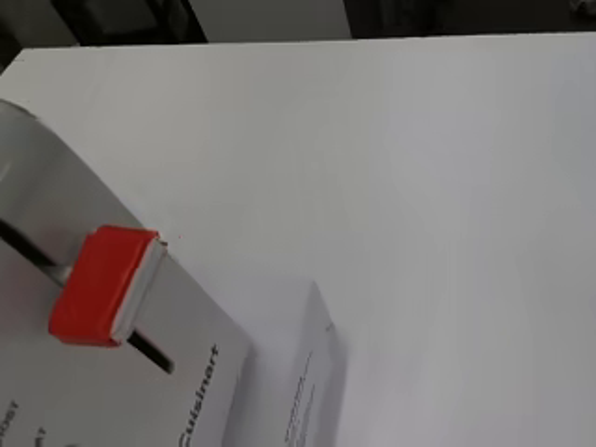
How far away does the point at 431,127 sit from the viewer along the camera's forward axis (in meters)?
0.417

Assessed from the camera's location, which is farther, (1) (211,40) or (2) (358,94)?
(1) (211,40)

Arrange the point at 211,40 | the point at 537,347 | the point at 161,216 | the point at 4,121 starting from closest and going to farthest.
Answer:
the point at 4,121, the point at 537,347, the point at 161,216, the point at 211,40

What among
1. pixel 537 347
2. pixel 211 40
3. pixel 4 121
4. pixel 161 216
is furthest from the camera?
pixel 211 40

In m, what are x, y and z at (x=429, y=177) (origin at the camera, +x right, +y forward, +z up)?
(0.088, 0.389, 0.031)

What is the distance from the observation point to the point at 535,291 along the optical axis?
0.322 m

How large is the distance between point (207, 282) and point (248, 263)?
0.073 meters

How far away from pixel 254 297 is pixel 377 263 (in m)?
0.094

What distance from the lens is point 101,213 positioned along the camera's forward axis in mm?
181

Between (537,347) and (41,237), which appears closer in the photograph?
(41,237)

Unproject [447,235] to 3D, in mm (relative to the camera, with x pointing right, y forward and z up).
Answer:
(93, 358, -8)

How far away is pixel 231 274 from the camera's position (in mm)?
312

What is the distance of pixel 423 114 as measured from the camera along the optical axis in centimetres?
42.6

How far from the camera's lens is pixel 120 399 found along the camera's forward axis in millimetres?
190

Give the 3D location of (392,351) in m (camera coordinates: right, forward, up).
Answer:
(0.052, 0.321, -0.072)

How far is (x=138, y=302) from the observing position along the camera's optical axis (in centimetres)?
15.9

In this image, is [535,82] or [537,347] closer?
[537,347]

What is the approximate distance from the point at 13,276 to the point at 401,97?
35.0 cm

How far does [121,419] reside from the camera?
19.1 centimetres

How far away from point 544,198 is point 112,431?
0.939ft

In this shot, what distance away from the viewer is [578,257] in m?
0.327

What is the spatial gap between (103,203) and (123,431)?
3.02 inches

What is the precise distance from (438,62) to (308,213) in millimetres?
172
